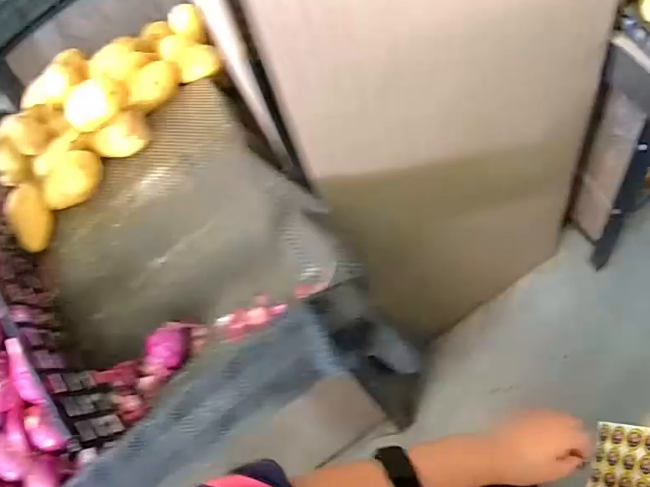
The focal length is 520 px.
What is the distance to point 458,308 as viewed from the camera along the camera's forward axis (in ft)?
4.101

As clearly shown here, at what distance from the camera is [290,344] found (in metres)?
0.599

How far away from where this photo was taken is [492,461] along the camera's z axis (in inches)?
14.64

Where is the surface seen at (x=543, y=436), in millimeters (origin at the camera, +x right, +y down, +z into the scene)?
(178, 166, 386)

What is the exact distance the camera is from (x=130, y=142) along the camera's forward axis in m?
0.674

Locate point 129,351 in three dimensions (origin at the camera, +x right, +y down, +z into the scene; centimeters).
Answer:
(-26.6, 13.2, 63.7)

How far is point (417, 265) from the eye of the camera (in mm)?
955

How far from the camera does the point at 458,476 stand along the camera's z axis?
1.210ft

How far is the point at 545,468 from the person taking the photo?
373mm

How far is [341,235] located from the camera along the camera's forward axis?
2.359 feet

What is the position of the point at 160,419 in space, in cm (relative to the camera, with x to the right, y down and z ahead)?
(-20.5, 19.5, 56.3)

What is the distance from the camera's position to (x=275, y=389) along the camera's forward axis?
1.958 ft
